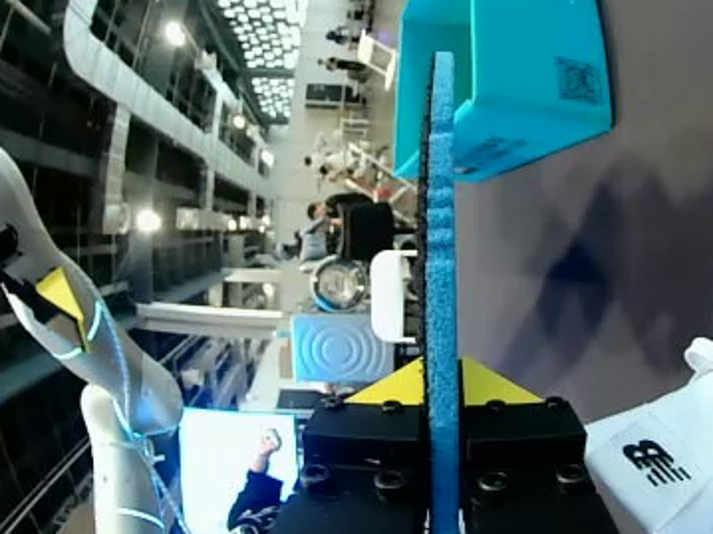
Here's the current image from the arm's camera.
The distance between the camera and the insole located at (x=439, y=217) comes out to 94 millimetres.
Of point (x=614, y=116) and point (x=547, y=348), the more distant from the viewpoint is point (x=547, y=348).
From the lens, point (x=503, y=322) is about 570 millimetres away.
Relative to the camera, point (x=632, y=292) is deeper than point (x=694, y=22) by 108 millimetres.
